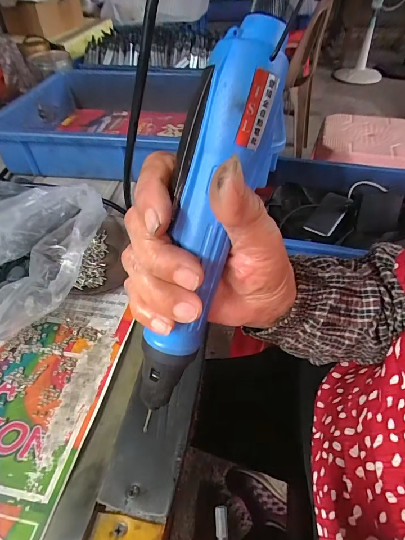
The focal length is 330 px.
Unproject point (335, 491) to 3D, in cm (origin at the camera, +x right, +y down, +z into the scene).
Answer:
(11.6, 19.4, 28.5)

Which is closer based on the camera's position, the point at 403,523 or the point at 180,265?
the point at 180,265

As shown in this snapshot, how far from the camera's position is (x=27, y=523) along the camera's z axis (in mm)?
209

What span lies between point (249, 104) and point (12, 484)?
10.97 inches

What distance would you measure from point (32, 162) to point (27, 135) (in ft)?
0.172

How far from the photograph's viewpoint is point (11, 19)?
2.552 ft

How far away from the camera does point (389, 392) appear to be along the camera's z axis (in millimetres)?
248

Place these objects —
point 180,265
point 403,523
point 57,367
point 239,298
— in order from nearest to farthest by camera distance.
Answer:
point 180,265, point 239,298, point 403,523, point 57,367

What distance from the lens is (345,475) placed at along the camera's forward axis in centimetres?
28.6

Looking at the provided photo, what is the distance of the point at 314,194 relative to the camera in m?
0.690

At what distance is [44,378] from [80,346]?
1.51 inches

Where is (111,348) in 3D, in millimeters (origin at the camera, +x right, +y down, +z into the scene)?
(-82, 71, 297)

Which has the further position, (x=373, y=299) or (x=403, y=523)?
(x=373, y=299)

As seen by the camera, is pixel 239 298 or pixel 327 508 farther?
pixel 327 508

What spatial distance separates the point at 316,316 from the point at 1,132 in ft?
1.563

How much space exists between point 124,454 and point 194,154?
0.206 m

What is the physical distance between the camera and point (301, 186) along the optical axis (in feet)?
2.221

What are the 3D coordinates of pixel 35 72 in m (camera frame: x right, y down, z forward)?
(-0.354, -0.418, 0.692)

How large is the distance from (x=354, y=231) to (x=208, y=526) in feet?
2.301

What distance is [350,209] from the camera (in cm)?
60.5

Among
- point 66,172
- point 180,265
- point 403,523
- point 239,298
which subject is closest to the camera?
point 180,265

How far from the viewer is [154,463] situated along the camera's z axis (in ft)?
0.744

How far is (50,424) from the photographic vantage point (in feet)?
0.831
